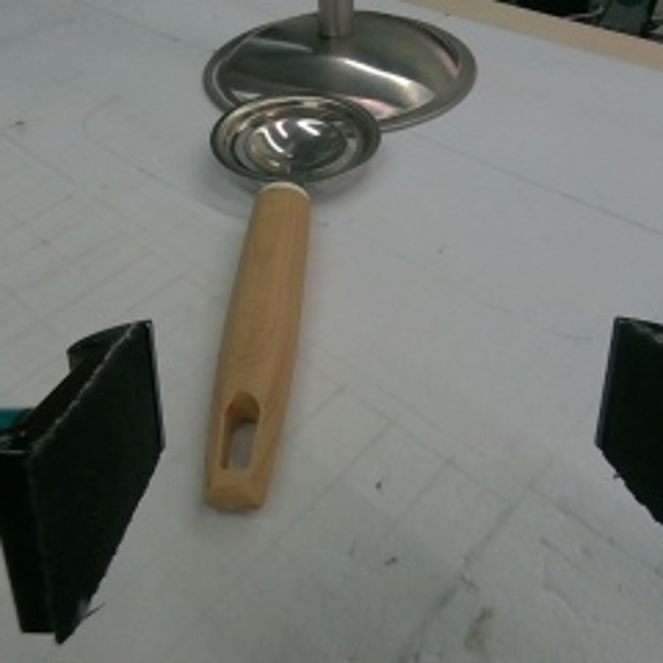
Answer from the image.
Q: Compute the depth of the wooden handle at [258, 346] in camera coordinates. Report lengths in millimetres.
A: Around 176 mm.
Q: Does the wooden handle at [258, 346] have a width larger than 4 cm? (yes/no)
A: No.
